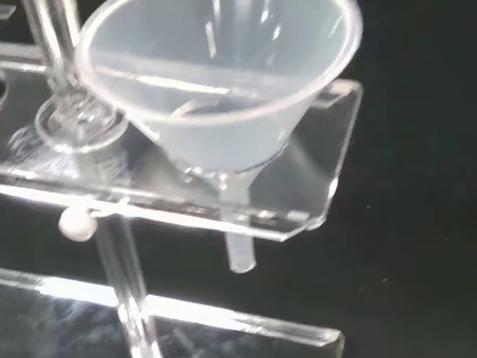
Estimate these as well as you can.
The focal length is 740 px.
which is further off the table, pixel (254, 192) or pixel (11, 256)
Pixel (254, 192)
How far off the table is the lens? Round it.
~0.34 m
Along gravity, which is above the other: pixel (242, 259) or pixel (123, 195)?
Pixel (123, 195)
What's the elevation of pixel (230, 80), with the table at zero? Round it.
~0.19 m
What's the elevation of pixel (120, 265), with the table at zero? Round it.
~0.10 m
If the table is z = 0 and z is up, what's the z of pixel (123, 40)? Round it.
~0.20 m
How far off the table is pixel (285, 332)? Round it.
~0.00 m
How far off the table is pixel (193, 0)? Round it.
~0.21 m
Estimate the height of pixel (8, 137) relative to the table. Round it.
~0.18 m
